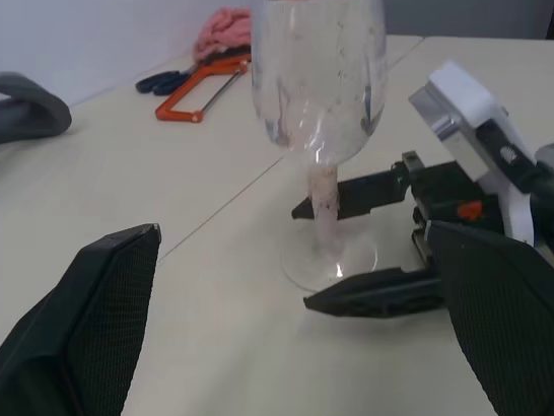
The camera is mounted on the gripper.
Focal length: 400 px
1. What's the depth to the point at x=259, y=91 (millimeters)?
192
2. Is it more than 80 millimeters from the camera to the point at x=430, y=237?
yes
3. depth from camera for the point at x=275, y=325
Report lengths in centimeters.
24.2
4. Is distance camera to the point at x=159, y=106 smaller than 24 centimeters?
no
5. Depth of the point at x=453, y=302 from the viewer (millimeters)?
93
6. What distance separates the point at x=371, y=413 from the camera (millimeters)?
192
